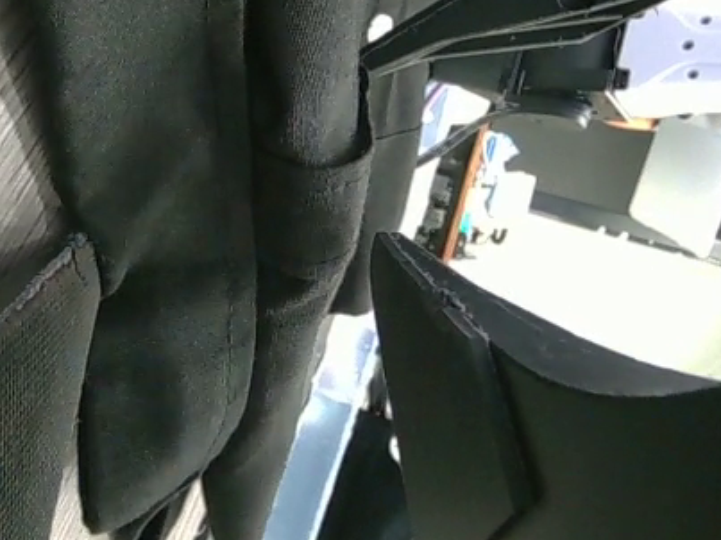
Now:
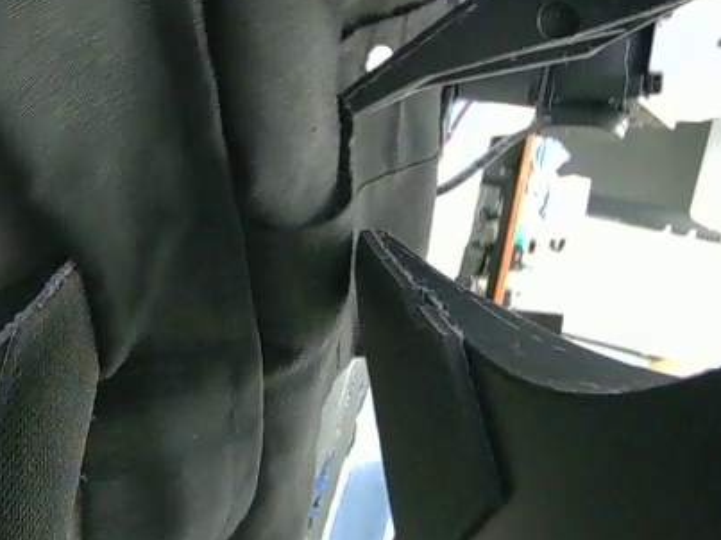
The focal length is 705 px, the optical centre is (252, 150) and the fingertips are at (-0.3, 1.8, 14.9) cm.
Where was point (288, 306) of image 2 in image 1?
[305, 242]
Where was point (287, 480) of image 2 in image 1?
[280, 408]
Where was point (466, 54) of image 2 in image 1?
[482, 22]
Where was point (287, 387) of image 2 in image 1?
[291, 318]
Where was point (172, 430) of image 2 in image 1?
[173, 337]
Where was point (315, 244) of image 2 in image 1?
[339, 184]
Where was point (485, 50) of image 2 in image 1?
[502, 19]
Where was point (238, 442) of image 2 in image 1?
[233, 350]
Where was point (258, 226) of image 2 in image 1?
[283, 160]
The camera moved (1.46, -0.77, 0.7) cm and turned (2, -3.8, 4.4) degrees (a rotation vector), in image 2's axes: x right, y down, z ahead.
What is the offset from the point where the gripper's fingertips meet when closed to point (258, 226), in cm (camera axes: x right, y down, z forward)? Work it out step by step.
Same point in image 1: (283, 160)
Lens distortion: small
Without the rotation = (283, 160) rotated by (-2, 3.8, -4.4) degrees = (332, 181)
Disparity in x = 332 - 258 = 74 px
Pixels from centre = 332 - 252 = 80 px
Depth = (focal length · move right - pixels from centre · move ahead) / disparity = (705 · 1.46 - 80 · 0.7) / 74 = (1029.3 - 56) / 74 = 973.3 / 74 = 13.2 cm
Right of the camera = (x - centre x) · depth / focal length = (258 - 252) · 13.2 / 705 = 0.1 cm
Down from the camera = (y - centre y) · depth / focal length = (226 - 150) · 13.2 / 705 = 1.4 cm
Offset = (right, down, depth) - fingertips = (0.1, 1.4, 13.2) - (-0.3, 1.8, 14.9) = (0.4, -0.4, -1.7) cm
Between the fingers? maybe
